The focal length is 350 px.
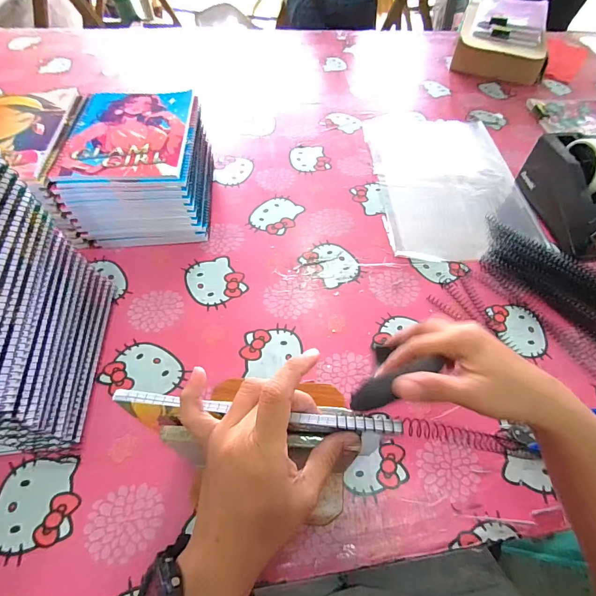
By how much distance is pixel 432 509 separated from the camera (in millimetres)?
333

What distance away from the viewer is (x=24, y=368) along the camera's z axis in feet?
1.02

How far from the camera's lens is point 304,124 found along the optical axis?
0.73 metres

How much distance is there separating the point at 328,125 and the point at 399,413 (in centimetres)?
59.4

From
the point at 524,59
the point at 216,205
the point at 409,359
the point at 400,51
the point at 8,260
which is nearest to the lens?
the point at 409,359

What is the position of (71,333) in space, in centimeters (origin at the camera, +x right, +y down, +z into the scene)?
(-23.2, 3.7, 38.8)

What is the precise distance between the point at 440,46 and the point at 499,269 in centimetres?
84.0

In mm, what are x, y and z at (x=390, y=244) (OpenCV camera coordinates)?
(145, -82, 536)

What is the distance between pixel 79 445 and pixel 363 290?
1.207 ft

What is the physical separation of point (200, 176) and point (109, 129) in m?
0.12

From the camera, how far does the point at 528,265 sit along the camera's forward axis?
1.562 ft

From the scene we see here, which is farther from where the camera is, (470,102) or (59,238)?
(470,102)

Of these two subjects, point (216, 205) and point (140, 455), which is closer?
point (140, 455)

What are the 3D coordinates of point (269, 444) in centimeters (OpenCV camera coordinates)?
(-1.5, 8.3, 20.0)

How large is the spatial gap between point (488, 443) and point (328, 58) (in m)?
0.95

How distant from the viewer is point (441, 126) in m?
0.73

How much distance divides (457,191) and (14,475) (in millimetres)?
714

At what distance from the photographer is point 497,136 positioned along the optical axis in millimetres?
712

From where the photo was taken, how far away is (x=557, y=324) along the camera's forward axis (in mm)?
439

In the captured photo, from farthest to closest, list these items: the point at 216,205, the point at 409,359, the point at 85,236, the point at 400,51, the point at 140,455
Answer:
the point at 400,51, the point at 216,205, the point at 85,236, the point at 140,455, the point at 409,359

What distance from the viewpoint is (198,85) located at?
845 millimetres

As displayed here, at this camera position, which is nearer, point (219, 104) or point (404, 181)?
point (404, 181)

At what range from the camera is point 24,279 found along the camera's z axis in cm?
32.5
